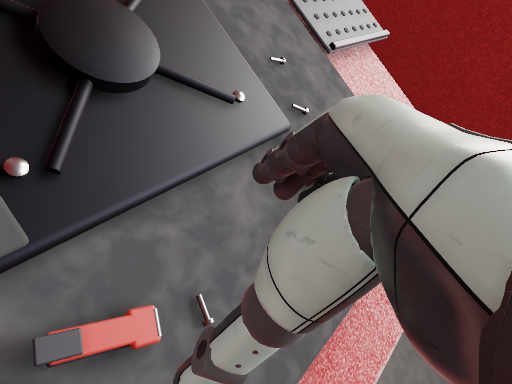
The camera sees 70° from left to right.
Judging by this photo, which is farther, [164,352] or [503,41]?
[503,41]

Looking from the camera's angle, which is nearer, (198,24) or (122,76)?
(122,76)

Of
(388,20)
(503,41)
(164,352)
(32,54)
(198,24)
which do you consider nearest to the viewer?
(164,352)

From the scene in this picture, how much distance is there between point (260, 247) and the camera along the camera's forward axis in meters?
0.492

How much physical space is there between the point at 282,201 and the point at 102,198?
0.265 m

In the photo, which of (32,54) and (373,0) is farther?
(373,0)

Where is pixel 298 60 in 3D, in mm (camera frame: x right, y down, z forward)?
(87, -270, 753)

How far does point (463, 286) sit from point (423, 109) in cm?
229.6

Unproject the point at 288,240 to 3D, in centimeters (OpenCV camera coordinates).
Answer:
(0.9, 1.3, 9.7)

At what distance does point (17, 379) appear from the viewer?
0.297 meters

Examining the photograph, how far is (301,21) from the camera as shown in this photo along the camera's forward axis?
2.744 feet

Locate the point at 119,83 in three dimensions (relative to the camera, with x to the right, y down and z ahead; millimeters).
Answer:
(-159, -127, 428)

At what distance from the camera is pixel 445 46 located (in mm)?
1912

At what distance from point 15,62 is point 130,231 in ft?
0.706

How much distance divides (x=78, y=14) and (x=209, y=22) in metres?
0.231

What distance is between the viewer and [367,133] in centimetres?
10.1

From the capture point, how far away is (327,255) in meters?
0.089

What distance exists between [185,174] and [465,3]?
1.959 metres

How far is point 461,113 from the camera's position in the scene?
1.988 meters

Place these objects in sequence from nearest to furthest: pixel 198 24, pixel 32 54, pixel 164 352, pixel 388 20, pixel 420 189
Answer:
pixel 420 189
pixel 164 352
pixel 32 54
pixel 198 24
pixel 388 20

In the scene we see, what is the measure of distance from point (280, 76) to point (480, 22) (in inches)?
64.11

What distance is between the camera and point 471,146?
72mm

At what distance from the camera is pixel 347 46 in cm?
88.1
